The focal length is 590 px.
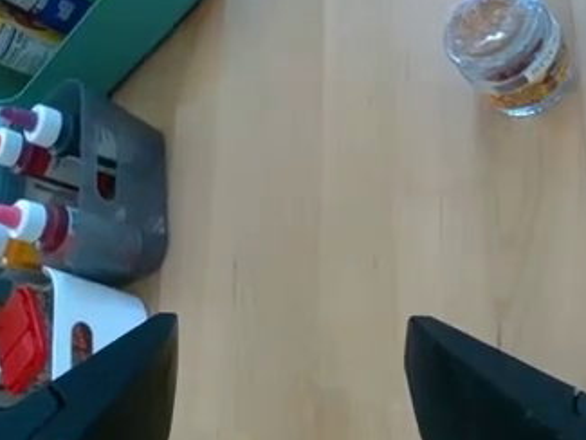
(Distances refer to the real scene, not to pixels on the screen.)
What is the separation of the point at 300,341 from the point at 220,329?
6.5cm

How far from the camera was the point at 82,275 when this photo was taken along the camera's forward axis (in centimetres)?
39.7

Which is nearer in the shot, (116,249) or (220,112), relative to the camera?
(116,249)

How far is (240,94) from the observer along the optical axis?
417 mm

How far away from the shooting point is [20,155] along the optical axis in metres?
0.423

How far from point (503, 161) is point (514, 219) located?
0.096 feet

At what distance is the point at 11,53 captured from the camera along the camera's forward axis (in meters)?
0.499

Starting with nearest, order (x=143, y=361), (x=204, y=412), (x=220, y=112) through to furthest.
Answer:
1. (x=143, y=361)
2. (x=204, y=412)
3. (x=220, y=112)

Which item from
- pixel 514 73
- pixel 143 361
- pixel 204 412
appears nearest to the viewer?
pixel 143 361

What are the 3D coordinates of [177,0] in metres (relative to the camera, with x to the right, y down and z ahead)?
(-0.092, -0.172, 0.456)

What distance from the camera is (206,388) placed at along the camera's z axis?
370 mm

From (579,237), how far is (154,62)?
37.0cm

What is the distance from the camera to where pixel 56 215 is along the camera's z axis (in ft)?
1.269

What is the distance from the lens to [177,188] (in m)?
0.436

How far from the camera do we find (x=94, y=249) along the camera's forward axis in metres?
0.382

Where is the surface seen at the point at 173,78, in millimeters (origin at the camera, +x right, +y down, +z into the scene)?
(-98, -116, 474)

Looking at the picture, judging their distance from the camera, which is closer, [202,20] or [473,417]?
[473,417]

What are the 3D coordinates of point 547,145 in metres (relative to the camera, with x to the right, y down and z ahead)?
(0.114, -0.034, 0.278)

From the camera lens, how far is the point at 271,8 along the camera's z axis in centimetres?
42.1

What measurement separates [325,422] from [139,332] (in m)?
0.239

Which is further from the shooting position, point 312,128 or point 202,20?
point 202,20

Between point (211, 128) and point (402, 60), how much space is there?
15.3 centimetres

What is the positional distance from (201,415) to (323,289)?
0.119 meters
